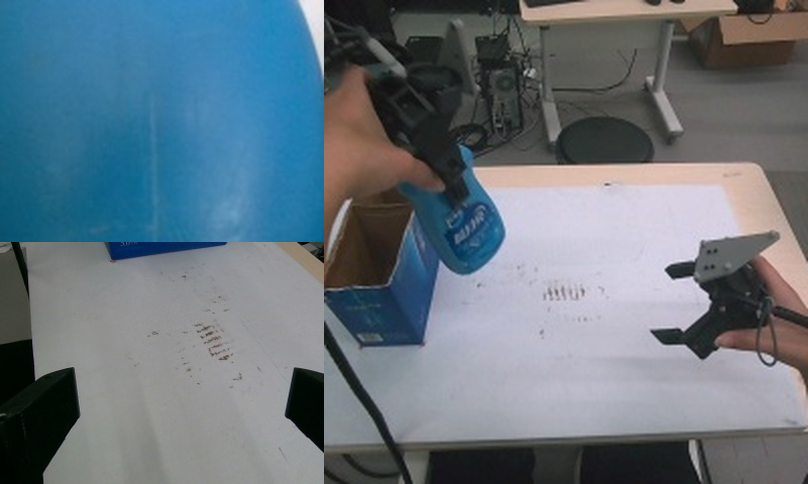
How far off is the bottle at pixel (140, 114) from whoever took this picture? 6.6 cm
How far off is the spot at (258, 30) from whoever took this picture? 7.6 cm
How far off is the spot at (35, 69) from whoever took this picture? 6.7 cm
